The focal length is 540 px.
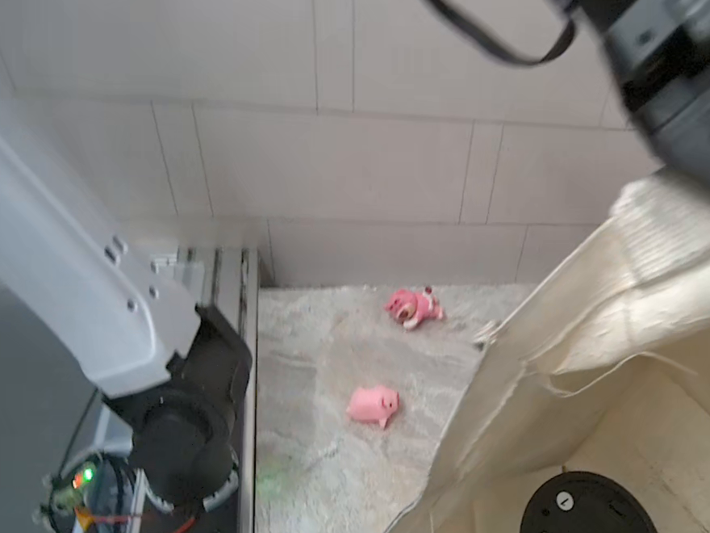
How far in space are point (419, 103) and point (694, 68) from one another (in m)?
0.500

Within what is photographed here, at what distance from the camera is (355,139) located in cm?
67.4

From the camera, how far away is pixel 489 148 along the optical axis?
0.685 meters

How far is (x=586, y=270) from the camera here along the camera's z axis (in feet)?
0.644

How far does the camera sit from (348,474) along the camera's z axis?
48.6 cm

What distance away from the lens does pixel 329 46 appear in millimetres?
621

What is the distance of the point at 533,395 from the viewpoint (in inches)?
9.26

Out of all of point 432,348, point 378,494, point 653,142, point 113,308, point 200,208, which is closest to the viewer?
point 653,142

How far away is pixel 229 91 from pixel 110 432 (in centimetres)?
33.9

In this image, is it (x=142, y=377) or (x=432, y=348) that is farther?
(x=432, y=348)

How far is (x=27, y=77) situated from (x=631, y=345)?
0.631 m

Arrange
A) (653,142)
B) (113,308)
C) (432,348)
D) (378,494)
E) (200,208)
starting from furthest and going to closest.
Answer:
(200,208)
(432,348)
(378,494)
(113,308)
(653,142)

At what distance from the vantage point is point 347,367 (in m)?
0.590

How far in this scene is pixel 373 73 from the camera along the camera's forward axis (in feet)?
2.079

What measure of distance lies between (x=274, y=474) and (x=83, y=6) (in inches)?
16.98

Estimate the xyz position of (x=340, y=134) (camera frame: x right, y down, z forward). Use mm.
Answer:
(-8, -134, 670)

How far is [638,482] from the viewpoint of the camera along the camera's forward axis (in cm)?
37.3

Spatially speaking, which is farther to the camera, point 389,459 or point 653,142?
point 389,459

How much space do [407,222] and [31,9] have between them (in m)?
0.401

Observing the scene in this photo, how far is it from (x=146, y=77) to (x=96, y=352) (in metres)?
0.360

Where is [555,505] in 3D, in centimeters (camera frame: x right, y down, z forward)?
(14.3, 15.9, 35.1)

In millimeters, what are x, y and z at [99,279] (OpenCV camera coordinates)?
(-134, 11, 336)

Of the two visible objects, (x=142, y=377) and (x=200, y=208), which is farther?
(x=200, y=208)
